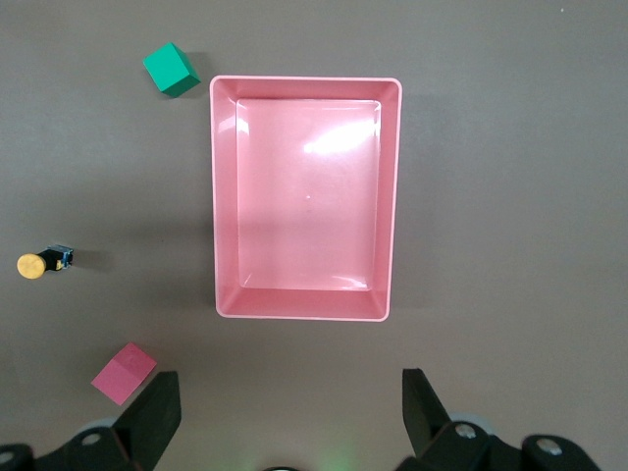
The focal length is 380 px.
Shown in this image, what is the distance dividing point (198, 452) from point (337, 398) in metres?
0.275

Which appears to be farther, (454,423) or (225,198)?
(225,198)

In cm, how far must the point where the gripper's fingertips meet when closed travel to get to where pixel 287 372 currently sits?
51.9

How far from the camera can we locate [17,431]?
0.686 metres

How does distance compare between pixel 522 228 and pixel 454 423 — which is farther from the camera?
pixel 522 228

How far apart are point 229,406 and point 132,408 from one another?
0.607 meters

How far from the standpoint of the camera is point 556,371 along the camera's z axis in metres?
0.642

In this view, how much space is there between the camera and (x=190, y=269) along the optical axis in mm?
621

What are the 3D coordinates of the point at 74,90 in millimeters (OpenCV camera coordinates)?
(-368, -222, 571)

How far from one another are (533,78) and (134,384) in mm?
768

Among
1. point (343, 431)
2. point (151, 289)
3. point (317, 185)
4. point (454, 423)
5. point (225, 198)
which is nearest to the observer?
point (454, 423)

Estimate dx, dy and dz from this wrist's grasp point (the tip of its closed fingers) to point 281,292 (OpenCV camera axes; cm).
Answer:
(-4.6, 3.0, 44.7)

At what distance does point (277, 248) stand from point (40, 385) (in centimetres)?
49.4

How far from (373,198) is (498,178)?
7.70 inches

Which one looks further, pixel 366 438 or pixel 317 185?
pixel 366 438

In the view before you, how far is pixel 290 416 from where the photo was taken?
2.190 ft

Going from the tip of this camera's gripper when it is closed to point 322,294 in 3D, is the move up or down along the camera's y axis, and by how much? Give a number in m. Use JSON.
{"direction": "down", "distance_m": 0.032}

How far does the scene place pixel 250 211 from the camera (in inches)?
23.66

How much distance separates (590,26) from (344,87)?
1.215 feet

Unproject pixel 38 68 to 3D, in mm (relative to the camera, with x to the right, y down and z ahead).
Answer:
(-417, -254, 566)

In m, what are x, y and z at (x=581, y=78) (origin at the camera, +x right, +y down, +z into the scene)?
(0.389, -0.234, 0.552)

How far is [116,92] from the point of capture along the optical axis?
571mm

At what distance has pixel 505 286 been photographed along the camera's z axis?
615 millimetres

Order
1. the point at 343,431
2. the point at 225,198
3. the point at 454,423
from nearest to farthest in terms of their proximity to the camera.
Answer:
the point at 454,423 → the point at 225,198 → the point at 343,431

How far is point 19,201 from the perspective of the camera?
1.986ft

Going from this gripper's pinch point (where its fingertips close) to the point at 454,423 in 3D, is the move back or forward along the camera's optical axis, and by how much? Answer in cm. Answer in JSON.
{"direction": "back", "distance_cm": 5.7}

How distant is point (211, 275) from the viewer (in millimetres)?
622
